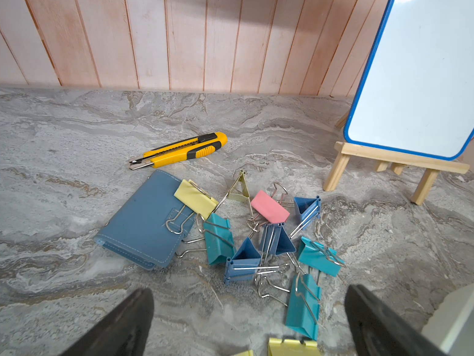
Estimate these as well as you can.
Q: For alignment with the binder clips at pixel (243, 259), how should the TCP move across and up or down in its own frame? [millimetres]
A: left by 5 mm and down by 66 mm
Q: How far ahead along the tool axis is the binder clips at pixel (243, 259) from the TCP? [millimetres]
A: 80 mm
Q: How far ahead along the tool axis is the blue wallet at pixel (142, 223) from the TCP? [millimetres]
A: 116 mm
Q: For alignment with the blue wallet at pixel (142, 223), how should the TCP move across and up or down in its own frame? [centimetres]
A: left by 11.7 cm and down by 5.6 cm
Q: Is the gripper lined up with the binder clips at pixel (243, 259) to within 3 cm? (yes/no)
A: no
